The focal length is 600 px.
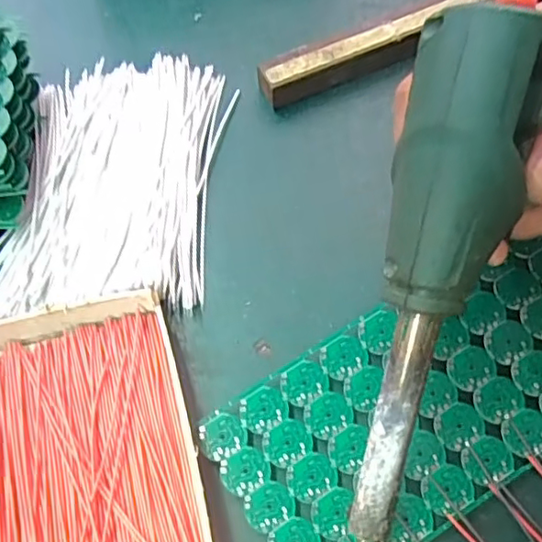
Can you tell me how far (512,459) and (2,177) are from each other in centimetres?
26.7

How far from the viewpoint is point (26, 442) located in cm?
25.7

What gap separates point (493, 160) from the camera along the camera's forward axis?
0.180 metres

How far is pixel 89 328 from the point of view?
11.15 inches

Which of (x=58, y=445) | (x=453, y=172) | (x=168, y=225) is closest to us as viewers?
(x=453, y=172)

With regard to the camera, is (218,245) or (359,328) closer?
(359,328)

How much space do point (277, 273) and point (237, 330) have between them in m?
0.037

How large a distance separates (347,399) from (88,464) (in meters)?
0.116

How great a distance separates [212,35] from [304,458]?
0.853 feet

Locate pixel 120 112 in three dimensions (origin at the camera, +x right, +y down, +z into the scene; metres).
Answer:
(-0.081, -0.082, 0.349)

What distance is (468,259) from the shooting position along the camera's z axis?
0.608 feet

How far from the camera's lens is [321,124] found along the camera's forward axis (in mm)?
353

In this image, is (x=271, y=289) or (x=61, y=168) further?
(x=61, y=168)

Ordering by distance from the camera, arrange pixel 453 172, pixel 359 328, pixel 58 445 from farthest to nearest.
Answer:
pixel 359 328 > pixel 58 445 > pixel 453 172

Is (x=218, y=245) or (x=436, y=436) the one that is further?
(x=218, y=245)

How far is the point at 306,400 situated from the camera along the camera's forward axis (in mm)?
262

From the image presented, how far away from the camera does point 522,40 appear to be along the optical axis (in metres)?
0.177

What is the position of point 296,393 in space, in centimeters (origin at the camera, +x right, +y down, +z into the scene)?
(1.2, 5.7, 26.4)

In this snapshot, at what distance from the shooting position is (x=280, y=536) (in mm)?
232

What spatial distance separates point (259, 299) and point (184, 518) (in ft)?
0.370

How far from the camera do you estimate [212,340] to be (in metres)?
0.287

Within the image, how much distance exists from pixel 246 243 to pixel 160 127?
8.0 centimetres

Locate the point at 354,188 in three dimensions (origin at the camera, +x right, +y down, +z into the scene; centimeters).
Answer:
(4.5, -4.1, 33.2)
